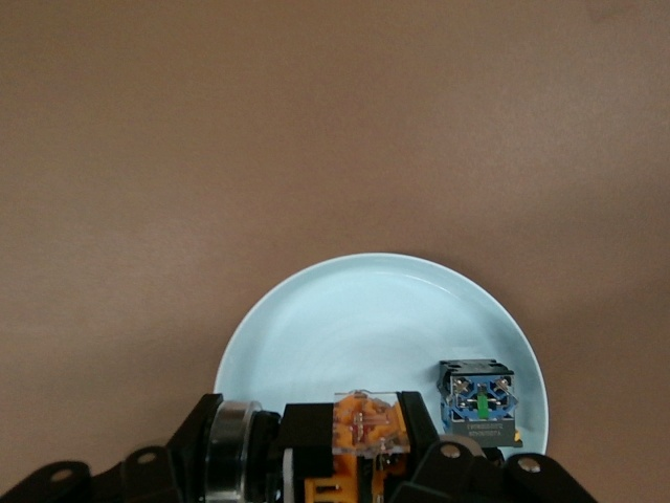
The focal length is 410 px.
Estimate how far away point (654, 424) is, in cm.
23.2
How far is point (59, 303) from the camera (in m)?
0.25
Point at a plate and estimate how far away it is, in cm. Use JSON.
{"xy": [366, 320], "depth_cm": 24.0}
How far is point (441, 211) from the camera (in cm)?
23.7
